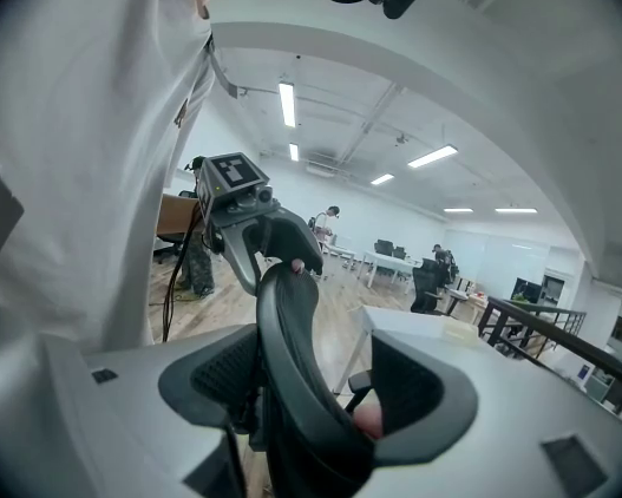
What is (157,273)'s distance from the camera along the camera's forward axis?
79.58 inches

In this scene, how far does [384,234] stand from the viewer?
17.388 feet

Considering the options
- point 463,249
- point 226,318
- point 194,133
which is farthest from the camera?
point 463,249

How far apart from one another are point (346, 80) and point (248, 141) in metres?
3.319

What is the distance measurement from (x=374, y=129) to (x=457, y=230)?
15.024ft

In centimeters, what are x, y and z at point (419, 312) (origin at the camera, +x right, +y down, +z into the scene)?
(129.9, 76.9, 189.9)

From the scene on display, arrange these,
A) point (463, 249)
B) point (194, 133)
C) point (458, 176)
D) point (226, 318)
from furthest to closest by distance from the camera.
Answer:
1. point (463, 249)
2. point (458, 176)
3. point (194, 133)
4. point (226, 318)

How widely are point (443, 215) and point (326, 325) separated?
215.39 inches

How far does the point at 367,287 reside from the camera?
3.957m

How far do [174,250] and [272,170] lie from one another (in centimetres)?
382.0

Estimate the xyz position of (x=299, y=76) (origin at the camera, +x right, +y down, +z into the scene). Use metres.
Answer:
(-0.195, -2.649, 2.083)

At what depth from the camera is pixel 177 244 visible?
266.9cm

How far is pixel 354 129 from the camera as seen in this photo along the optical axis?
3407mm

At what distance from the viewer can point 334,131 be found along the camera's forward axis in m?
3.697

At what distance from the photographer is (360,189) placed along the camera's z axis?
5226 millimetres

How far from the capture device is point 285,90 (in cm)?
187.3

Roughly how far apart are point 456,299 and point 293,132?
4848 mm

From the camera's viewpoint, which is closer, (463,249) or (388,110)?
(388,110)

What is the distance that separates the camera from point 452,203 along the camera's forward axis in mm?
4883

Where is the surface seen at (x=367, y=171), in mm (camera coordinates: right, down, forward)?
(1752, -2392, 5119)

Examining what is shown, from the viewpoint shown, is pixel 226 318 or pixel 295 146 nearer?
pixel 226 318

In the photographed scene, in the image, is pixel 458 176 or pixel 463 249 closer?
pixel 458 176

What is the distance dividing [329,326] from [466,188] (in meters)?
5.797
